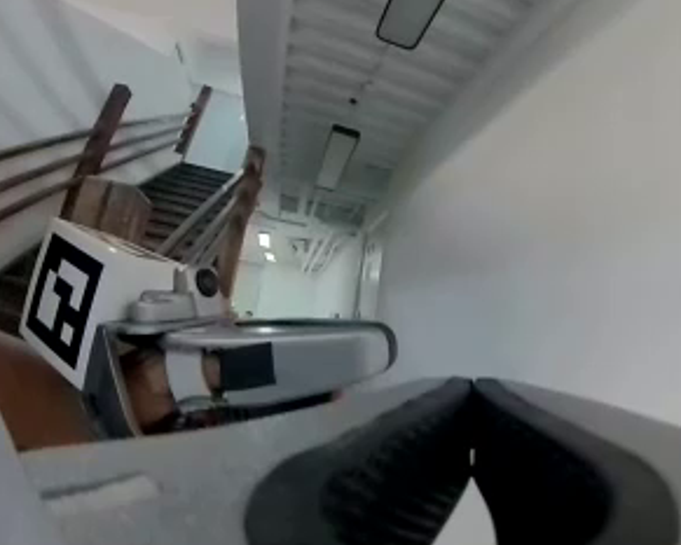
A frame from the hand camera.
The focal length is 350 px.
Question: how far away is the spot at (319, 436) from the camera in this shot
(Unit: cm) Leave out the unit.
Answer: 7.6

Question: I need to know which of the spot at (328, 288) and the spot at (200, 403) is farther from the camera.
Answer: spot at (328, 288)

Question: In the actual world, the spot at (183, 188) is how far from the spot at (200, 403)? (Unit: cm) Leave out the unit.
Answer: 505.5

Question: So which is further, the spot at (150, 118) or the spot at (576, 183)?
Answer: spot at (150, 118)

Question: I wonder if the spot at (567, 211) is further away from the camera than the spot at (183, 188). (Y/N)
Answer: N

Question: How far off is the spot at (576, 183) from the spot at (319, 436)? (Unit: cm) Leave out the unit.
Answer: 114.1

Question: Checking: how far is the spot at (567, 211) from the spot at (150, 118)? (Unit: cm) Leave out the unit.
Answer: 512.1

